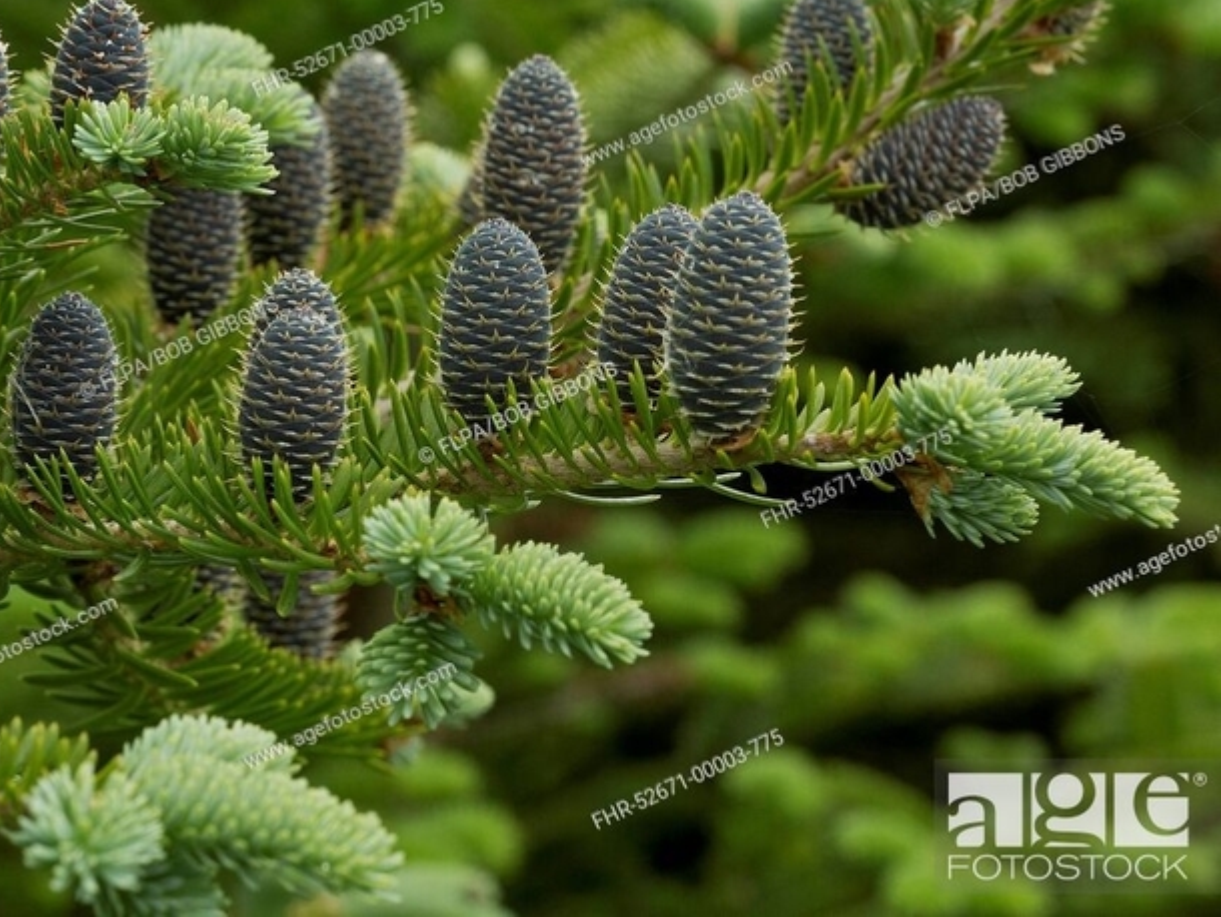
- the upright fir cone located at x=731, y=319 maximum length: 6.1 cm
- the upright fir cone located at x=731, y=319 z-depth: 61.4 cm
